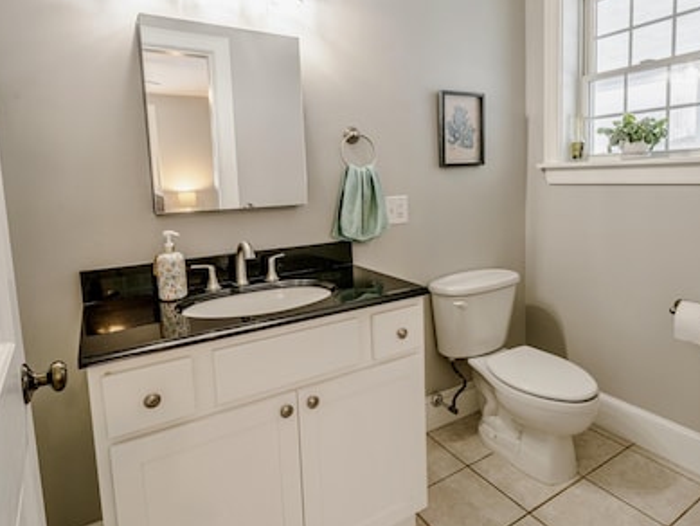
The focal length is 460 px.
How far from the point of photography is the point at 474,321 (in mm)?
2030

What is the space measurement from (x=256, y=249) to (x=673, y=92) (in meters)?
1.84

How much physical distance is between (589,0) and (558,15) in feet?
0.60

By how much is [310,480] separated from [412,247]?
1.04 meters

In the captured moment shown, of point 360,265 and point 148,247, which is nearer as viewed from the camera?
point 148,247

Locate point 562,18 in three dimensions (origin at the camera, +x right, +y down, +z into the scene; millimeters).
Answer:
(1025, -1175, 1985)

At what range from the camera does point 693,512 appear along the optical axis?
1600mm

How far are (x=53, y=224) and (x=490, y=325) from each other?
1.68 m

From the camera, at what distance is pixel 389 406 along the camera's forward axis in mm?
1492

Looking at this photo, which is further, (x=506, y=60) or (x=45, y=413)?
(x=506, y=60)

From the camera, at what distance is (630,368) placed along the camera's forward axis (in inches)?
78.2

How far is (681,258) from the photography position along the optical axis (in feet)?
5.59

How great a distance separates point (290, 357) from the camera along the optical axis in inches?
51.3

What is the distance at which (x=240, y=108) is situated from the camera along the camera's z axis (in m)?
1.63

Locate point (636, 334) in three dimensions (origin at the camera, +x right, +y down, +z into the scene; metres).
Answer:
(1.30, 0.32, 1.93)

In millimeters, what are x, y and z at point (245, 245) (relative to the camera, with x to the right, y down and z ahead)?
(-346, -67, 1643)

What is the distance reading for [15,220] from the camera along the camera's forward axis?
1.41m

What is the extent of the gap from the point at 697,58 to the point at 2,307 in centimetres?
228

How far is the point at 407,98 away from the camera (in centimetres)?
195

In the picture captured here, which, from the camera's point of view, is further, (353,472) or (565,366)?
(565,366)

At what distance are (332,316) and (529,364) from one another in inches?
40.6

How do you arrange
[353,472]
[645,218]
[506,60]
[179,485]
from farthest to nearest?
[506,60]
[645,218]
[353,472]
[179,485]

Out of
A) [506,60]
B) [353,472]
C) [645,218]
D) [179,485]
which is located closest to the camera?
[179,485]
